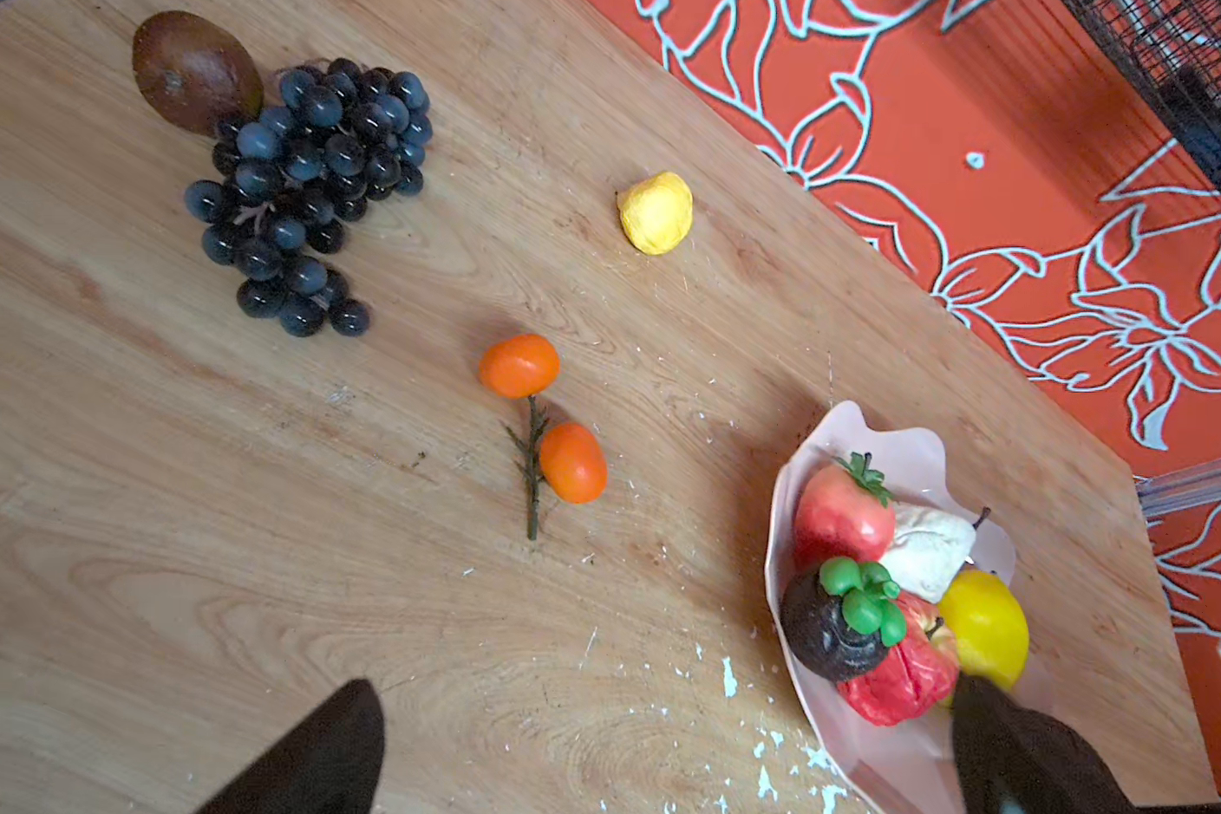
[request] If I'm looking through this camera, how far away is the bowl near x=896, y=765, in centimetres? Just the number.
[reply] 35.2
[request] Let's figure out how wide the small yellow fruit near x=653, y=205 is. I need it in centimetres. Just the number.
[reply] 5.5
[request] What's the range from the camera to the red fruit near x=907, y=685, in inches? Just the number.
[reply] 13.2
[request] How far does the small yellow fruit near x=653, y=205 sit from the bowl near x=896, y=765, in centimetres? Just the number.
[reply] 37.1
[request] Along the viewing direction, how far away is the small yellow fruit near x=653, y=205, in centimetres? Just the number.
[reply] 41.8
